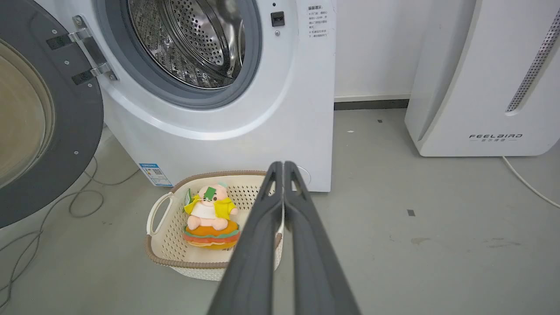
Query: So how far away from us is the point at <78, 156> in this picture?
Result: 18.5 in
Query: How far off is the point at <183, 182> from whoever took this picture?
Result: 22.3 in
Query: quick q: the point at <456, 288> farther from cam than the point at <133, 223>? Reply YES or NO.
Result: NO
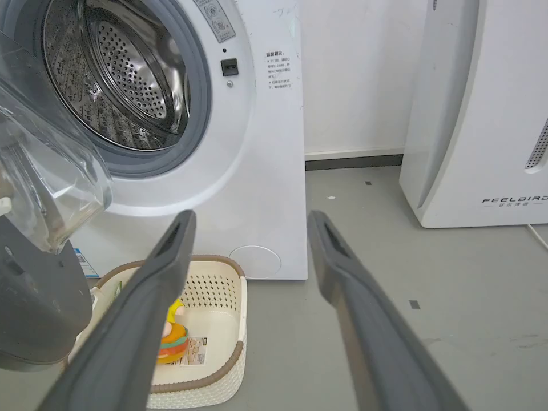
Query: So how far away from us is the point at <173, 283> in this picture?
Result: 3.2 in
Query: How far off is the point at <286, 215> from whoever took this picture?
Result: 20.3 in
Query: quick q: the point at <266, 145> farther from cam than the point at <330, 31>? Reply YES or NO.
Result: NO
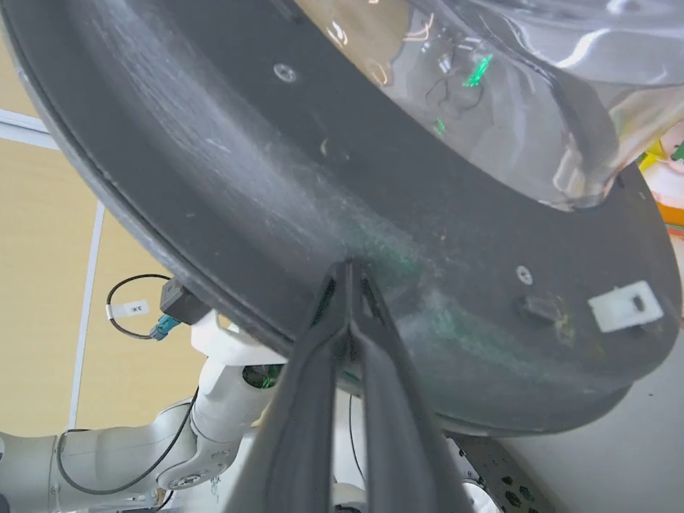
Query: So how far away from us is the point at <21, 173> in this picture?
Result: 28.4 in
Query: How far off is the point at <45, 199> from whoever took this picture?
Result: 29.5 in
Query: quick q: the point at <665, 412> farther from cam than the point at <63, 246>? Reply YES or NO.
Result: NO
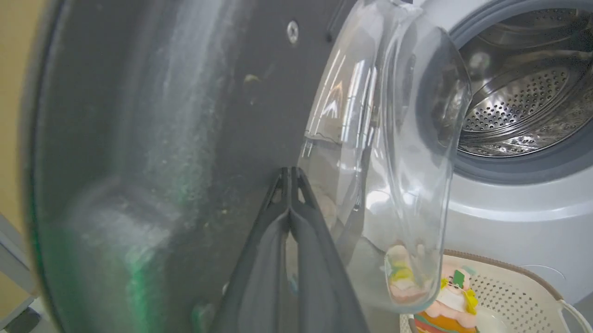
Query: So how far away from us is the point at <481, 292> in this picture?
Result: 20.1 in
Query: How far off is the point at <455, 31> from whoever took this picture?
Result: 13.8 in
Query: quick q: the point at <531, 164> farther from cam than the point at <488, 232>? Reply YES or NO.
Result: NO
